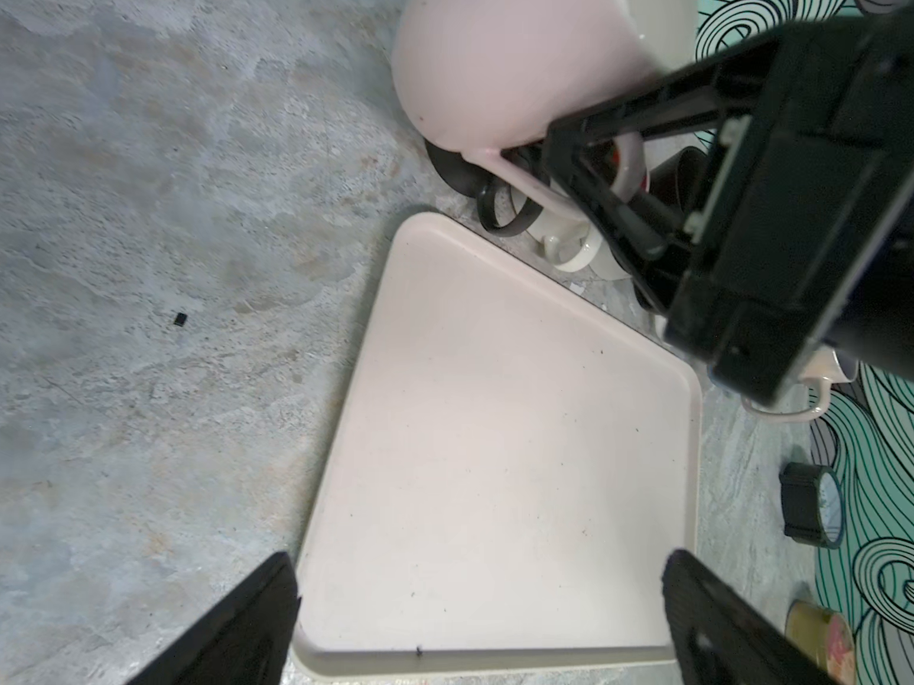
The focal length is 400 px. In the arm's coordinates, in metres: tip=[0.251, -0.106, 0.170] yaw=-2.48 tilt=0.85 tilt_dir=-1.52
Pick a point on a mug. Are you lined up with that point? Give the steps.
Mug: pixel (511, 52)
Where the gripper would land if lowered straight down: (319, 489)
Gap right in the image ≈ 0.013 m
Gap up in the image ≈ 0.141 m
Image right, in the arm's axes = (cos(yaw), sin(yaw)) = (cos(-2.48), sin(-2.48)) = (-0.789, -0.614)
Image up, in the arm's axes = (-sin(yaw), cos(yaw)) = (0.614, -0.789)
Move = gap right × image right + gap up × image up = 0.013 × (-0.789, -0.614) + 0.141 × (0.614, -0.789) = (0.076, -0.119) m
New position = tip + move = (0.251, -0.106) + (0.076, -0.119) = (0.327, -0.225) m
Distance to move = √(0.076² + (-0.119)²) = 0.141 m
Lined up (within 0.02 m)? 0.141 ≥ 0.02, so no
